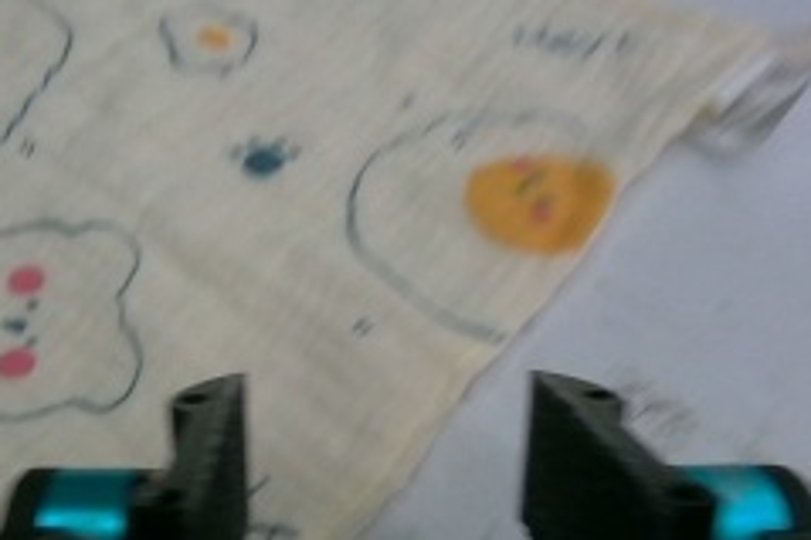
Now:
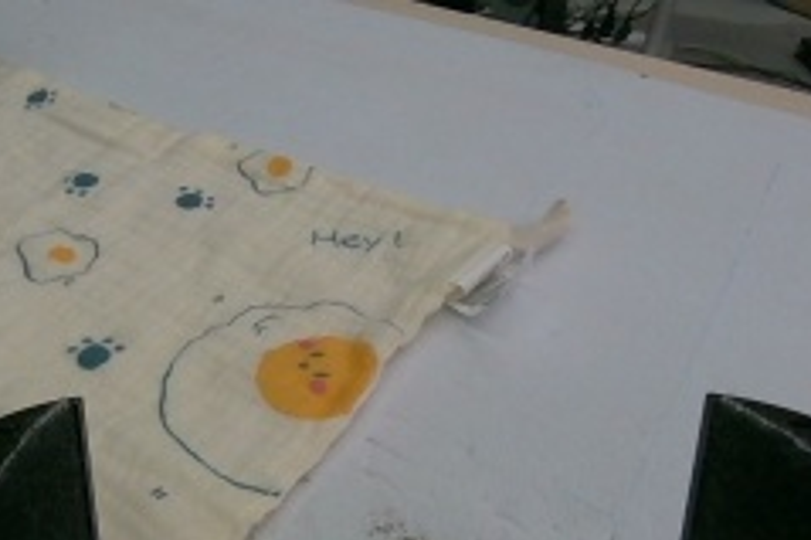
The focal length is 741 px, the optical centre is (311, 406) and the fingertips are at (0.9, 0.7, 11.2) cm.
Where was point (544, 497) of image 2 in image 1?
out of view
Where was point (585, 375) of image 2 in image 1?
out of view
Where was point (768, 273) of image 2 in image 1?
out of view
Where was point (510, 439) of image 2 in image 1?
[777, 295]
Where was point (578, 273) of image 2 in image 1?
out of view
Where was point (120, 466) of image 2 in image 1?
[312, 292]
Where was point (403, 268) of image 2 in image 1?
[633, 78]
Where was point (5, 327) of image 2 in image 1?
[155, 122]
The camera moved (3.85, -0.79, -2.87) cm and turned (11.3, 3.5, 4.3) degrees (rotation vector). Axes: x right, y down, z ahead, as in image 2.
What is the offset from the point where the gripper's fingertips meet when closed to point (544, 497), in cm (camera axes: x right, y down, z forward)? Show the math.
In image 1: out of view, so can't triangulate
Estimated depth ≈ 18.7 cm
Right of the camera = (x − centre x) × depth ÷ focal length = (544 − 311) × 18.7 ÷ 741 = 5.9 cm
Down from the camera = (y − centre y) × depth ÷ focal length = (497 − 406) × 18.7 ÷ 741 = 2.3 cm
Offset = (right, down, depth) − fingertips = (5.9, 2.3, 18.7) − (0.9, 0.7, 11.2) = (5.0, 1.6, 7.5) cm
If I closed now, would that point be between the fingertips? no
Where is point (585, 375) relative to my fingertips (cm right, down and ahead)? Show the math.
In image 1: out of view, so can't triangulate
Estimated depth ≈ 21.6 cm
Right of the camera = (x − centre x) × depth ÷ focal length = (585 − 311) × 21.6 ÷ 741 = 8.0 cm
Down from the camera = (y − centre y) × depth ÷ focal length = (375 − 406) × 21.6 ÷ 741 = -0.9 cm
Offset = (right, down, depth) − fingertips = (8.0, -0.9, 21.6) − (0.9, 0.7, 11.2) = (7.1, -1.6, 10.4) cm
If I closed now, would that point be between the fingertips? no
